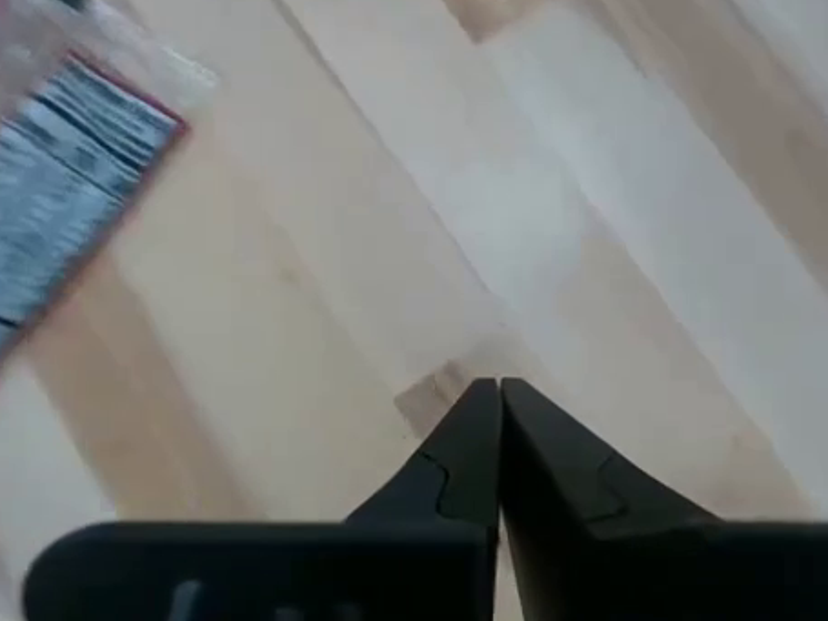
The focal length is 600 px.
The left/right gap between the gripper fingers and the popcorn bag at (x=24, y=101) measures 5.6 in to the left.
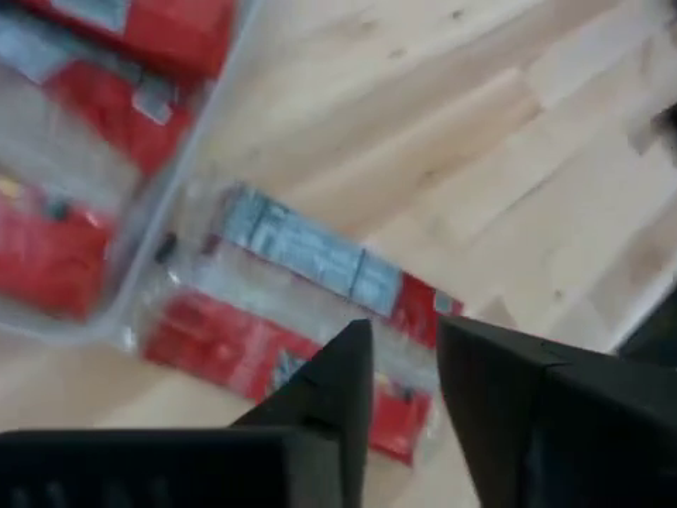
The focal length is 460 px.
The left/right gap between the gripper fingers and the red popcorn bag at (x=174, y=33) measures 3.8 in to the left.
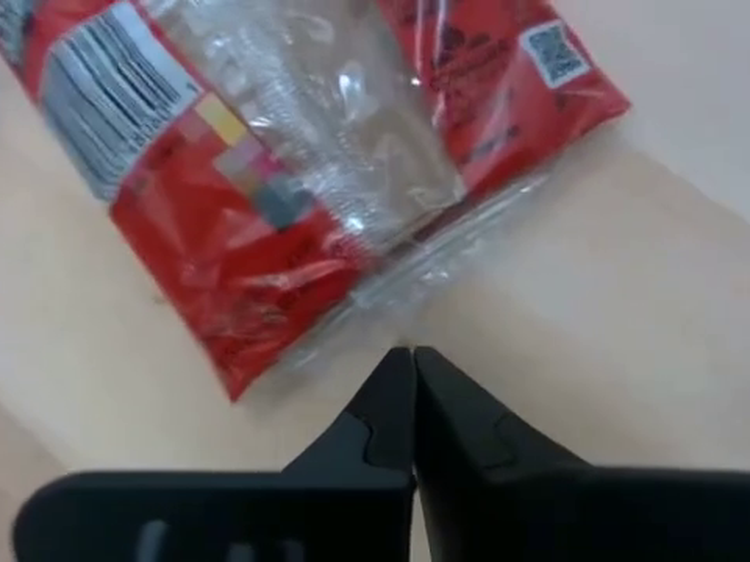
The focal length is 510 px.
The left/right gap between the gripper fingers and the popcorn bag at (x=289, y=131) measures 1.0 in to the left.
